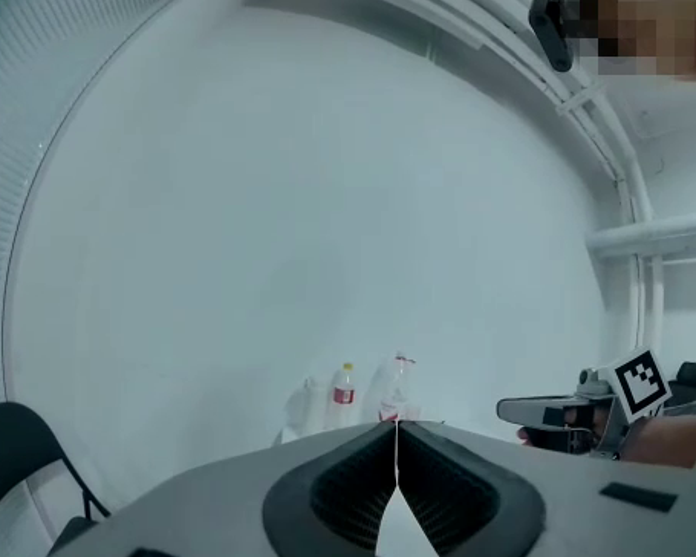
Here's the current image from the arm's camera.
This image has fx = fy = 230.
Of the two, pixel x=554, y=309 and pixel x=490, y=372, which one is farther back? Pixel x=554, y=309
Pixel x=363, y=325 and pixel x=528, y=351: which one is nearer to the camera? Pixel x=363, y=325
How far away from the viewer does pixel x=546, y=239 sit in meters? 1.108 meters
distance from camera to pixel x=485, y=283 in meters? 0.929 meters
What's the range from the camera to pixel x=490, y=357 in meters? 0.887 meters
